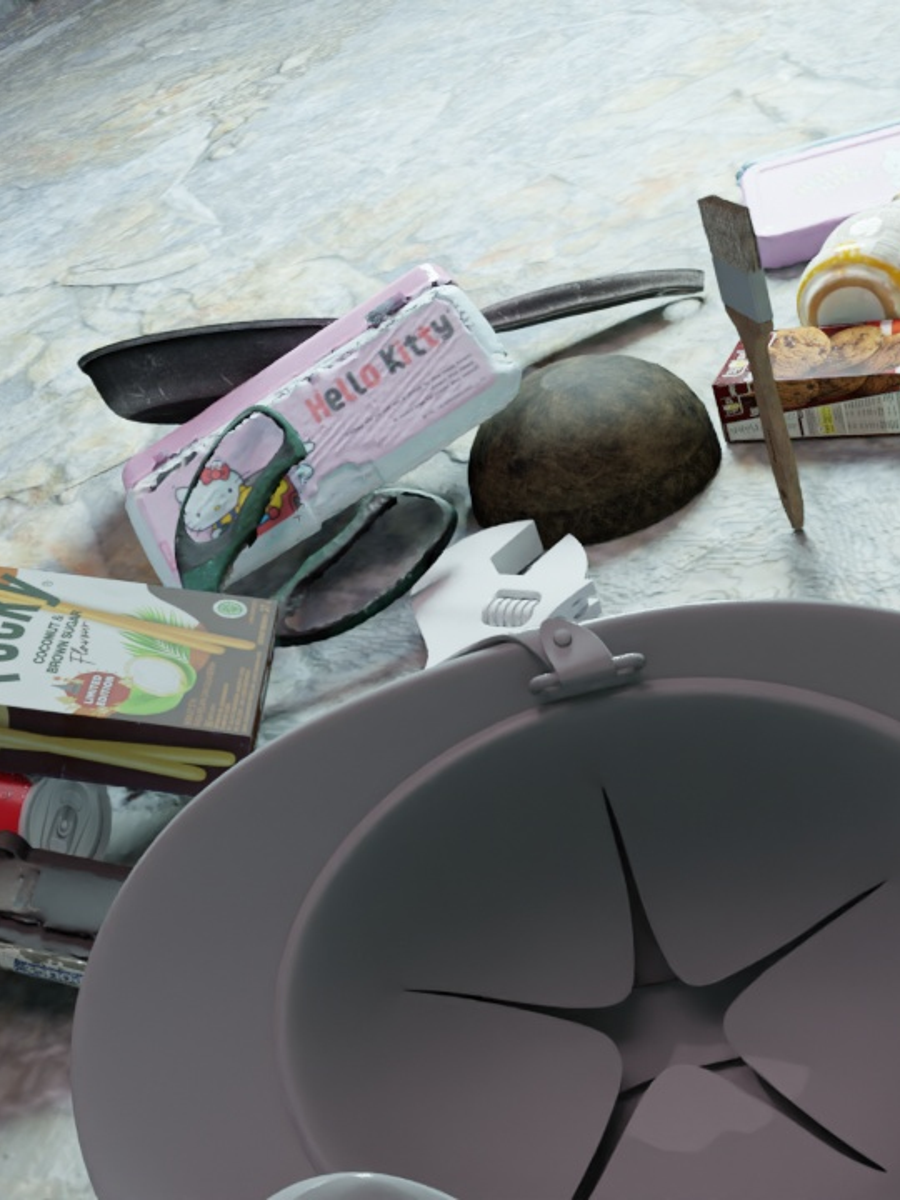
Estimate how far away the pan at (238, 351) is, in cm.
86.4
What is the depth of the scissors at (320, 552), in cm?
68.4
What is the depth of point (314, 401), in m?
0.722
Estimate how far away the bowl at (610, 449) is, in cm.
72.9
